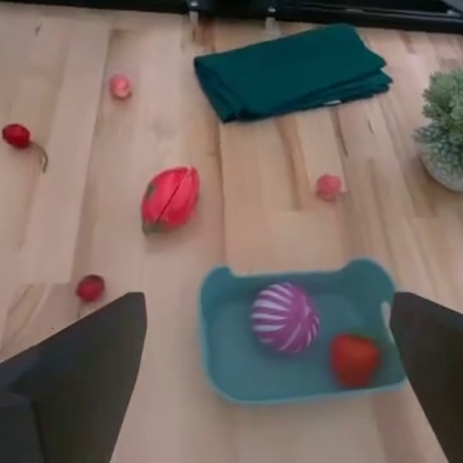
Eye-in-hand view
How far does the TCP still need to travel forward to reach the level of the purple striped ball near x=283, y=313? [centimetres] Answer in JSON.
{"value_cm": 18.6}
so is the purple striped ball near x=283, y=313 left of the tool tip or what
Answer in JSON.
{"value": false}
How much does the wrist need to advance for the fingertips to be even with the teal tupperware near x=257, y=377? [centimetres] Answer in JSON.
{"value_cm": 17.3}
